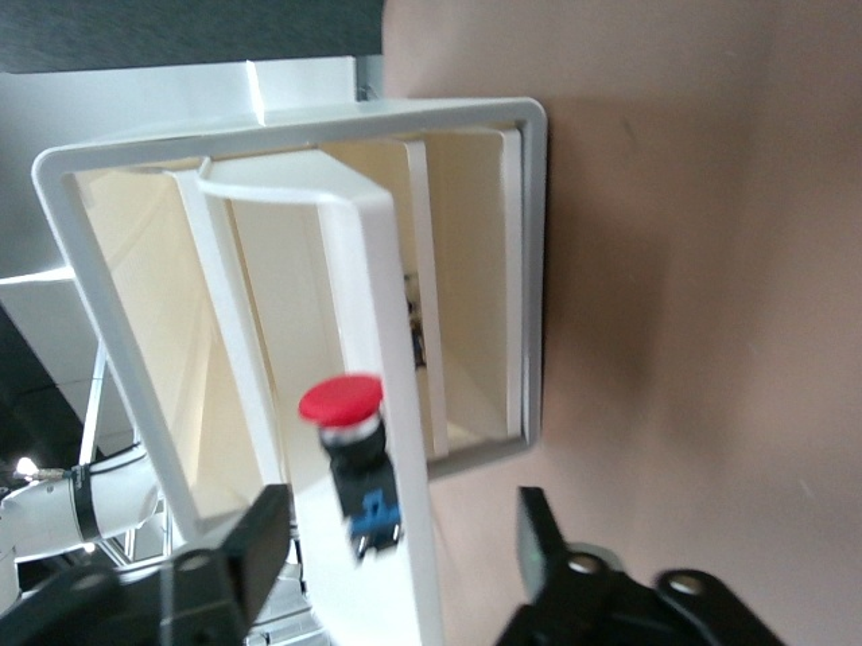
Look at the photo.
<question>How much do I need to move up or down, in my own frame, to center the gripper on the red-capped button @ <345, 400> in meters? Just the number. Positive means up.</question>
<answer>0.028</answer>
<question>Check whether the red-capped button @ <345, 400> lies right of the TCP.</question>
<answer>No.</answer>
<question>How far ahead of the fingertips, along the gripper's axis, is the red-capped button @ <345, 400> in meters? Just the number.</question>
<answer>0.054</answer>
